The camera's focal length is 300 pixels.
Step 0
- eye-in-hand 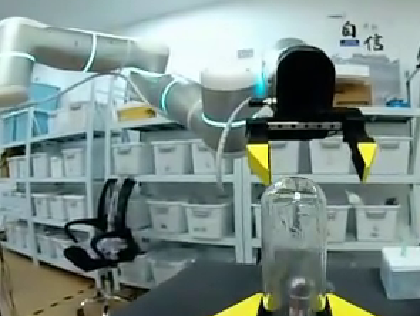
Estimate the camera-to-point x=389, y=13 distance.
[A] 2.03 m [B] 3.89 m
A
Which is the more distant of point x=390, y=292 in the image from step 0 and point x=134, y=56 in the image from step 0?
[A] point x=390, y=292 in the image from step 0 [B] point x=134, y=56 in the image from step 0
B
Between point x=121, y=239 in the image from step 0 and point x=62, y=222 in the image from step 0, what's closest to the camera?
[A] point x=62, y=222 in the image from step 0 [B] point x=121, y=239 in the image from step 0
B
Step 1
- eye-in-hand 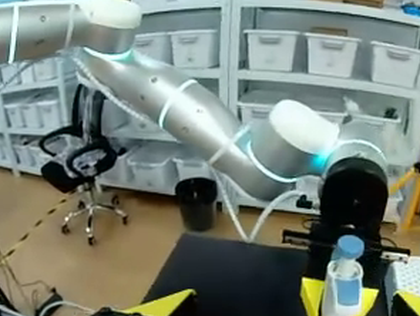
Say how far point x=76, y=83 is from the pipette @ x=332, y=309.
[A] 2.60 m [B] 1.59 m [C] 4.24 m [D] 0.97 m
A
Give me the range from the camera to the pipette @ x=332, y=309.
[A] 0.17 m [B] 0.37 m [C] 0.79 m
A
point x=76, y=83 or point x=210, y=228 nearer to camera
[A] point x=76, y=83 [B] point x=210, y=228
B
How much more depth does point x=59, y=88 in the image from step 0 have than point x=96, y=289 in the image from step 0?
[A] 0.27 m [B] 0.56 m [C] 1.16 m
C
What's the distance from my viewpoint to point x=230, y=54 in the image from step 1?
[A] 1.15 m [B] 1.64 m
B
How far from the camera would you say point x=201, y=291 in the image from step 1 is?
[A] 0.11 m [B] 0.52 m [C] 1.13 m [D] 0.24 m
B
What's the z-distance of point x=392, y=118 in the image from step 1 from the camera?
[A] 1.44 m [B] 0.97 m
A
